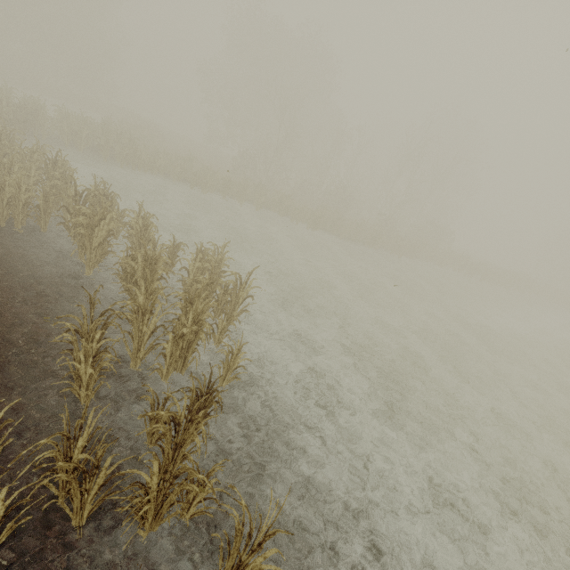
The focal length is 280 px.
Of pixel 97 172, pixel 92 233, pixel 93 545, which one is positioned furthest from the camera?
pixel 97 172

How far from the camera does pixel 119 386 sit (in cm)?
545

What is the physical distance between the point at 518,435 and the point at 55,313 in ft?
45.2

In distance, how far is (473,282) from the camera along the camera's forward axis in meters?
29.8

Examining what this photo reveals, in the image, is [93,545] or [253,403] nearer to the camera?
[93,545]

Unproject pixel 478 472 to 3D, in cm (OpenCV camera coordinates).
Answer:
(487, 471, 716)

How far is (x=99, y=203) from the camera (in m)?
9.59

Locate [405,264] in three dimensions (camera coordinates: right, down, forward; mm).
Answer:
(10586, -1758, 25000)

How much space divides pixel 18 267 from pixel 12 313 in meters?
1.93

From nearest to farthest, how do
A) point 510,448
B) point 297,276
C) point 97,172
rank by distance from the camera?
point 510,448
point 297,276
point 97,172

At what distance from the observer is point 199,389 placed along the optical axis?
4559 mm

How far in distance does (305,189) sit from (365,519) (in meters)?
27.6

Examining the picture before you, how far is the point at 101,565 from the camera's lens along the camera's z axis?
11.1ft

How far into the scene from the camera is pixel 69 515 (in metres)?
3.65

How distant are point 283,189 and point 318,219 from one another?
46.9 feet

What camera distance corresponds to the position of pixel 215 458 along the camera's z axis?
4965 mm

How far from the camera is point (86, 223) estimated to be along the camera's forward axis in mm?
7637

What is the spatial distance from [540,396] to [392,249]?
52.5ft

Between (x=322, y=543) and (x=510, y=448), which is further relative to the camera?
(x=510, y=448)

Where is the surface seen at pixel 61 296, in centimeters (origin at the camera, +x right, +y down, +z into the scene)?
(-540, 27, 688)

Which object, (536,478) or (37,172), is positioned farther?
(37,172)
